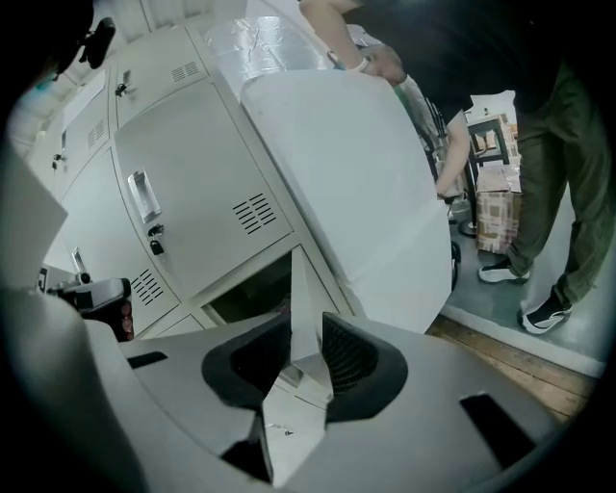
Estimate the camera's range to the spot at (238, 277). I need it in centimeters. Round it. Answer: About 28 centimeters.
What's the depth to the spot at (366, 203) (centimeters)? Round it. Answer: I'd estimate 32 centimeters.
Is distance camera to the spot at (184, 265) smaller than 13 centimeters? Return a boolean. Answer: False
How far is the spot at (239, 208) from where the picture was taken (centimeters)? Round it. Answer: Maybe 26 centimeters.
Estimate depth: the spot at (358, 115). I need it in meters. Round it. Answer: Roughly 0.28 meters from the viewpoint.
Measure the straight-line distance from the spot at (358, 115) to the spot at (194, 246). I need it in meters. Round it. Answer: It's about 0.47 meters.
